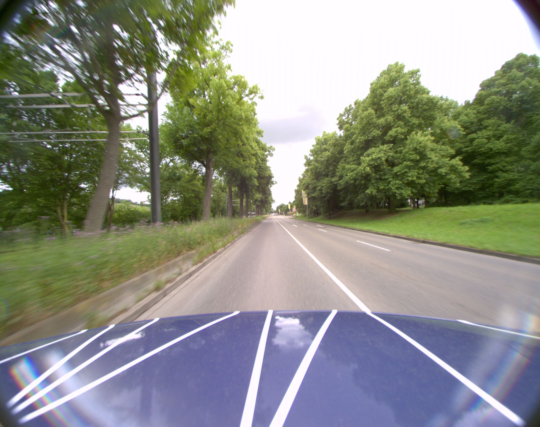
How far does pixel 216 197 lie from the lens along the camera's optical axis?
58.4 m

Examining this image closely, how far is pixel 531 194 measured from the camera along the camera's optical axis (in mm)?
20338

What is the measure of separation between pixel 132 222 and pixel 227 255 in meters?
26.8

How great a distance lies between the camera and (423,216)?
54.8ft

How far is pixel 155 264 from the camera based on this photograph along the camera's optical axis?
444 cm

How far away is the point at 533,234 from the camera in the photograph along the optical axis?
8.24 meters

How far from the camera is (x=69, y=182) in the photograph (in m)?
16.9

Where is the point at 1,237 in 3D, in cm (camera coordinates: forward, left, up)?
(1449, 2061, -167)

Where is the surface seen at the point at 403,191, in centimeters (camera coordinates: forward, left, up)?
(1782, -1242, 224)

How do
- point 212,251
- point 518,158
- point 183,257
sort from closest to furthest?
point 183,257 → point 212,251 → point 518,158

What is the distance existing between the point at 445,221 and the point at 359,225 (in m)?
6.69

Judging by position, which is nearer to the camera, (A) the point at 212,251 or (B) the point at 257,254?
(A) the point at 212,251

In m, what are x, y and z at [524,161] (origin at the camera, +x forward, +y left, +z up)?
(21.66, -29.00, 6.21)

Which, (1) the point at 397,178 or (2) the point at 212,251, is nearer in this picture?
(2) the point at 212,251

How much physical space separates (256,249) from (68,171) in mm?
18809

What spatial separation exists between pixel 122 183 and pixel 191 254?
858 inches

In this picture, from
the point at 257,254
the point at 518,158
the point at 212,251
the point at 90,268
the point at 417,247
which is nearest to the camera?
the point at 90,268

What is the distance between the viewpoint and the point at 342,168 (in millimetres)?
25562

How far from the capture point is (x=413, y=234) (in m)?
11.9

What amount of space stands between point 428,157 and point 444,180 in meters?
2.72

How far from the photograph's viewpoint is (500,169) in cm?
2176

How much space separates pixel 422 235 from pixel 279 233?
972 centimetres

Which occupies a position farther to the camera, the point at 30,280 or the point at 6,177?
the point at 6,177
